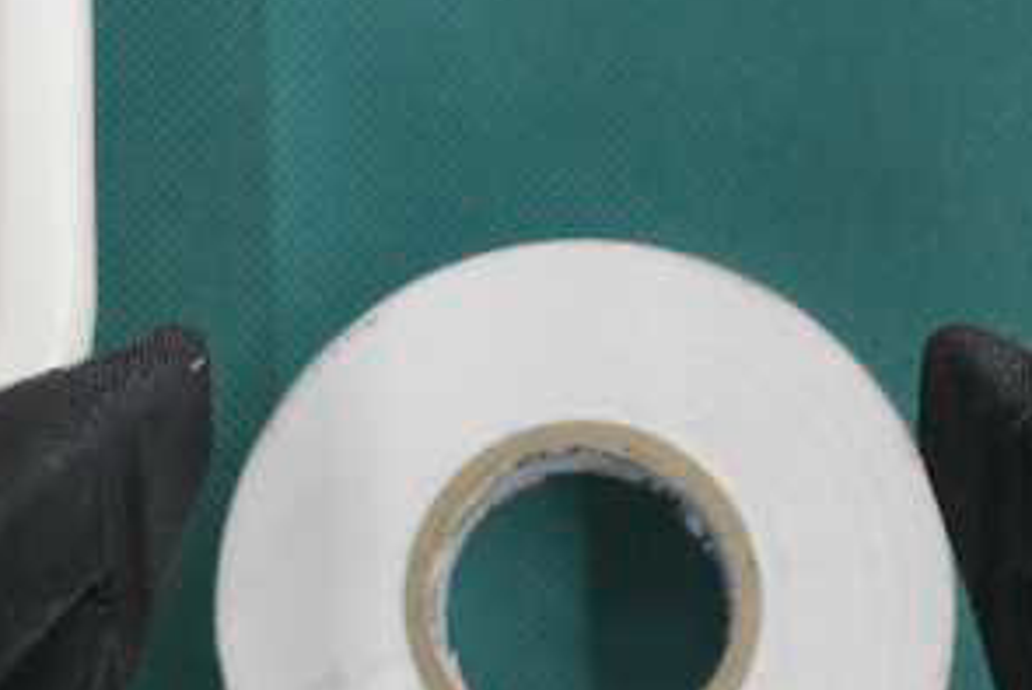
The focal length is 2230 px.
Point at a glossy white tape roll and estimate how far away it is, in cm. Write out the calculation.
Pixel: (529, 362)
Opposite edges: (218, 611), (953, 611)
Span in pixels = 953 - 218 = 735 px
True span ≈ 7.5 cm
Depth = focal length · true span / span in pixels = 2230 · 7.5 / 735 = 22.8 cm
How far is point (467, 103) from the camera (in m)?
0.260
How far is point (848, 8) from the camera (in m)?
0.261
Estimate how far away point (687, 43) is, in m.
0.260
